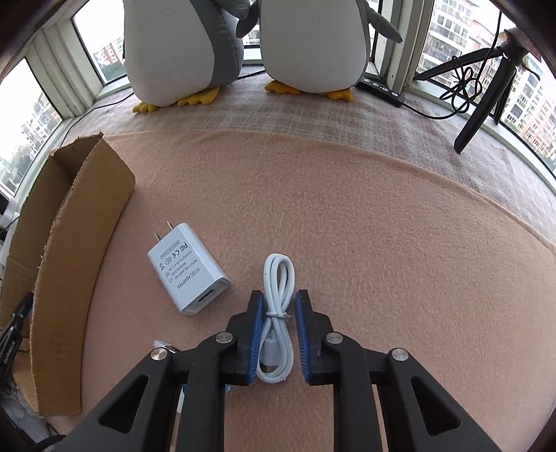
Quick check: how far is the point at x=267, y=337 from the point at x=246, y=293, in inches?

1.3 in

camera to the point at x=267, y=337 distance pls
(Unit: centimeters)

10.7 cm

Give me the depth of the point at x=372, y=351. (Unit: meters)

0.072 m

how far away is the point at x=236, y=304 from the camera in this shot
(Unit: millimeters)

128 mm

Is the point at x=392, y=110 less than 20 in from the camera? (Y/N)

Y

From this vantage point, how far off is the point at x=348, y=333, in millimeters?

117 mm

